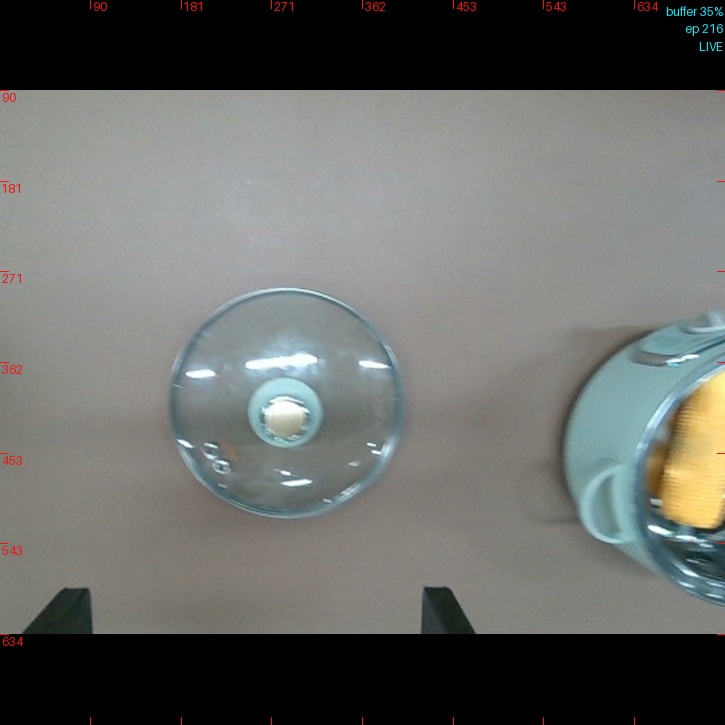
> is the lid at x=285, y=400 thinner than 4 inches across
no
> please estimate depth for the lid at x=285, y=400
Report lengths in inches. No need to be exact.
It's 22 inches away.
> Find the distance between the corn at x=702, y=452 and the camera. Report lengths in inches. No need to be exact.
Somewhere near 20 inches.
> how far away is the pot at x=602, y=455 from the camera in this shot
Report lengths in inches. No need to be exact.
I'd estimate 20 inches.
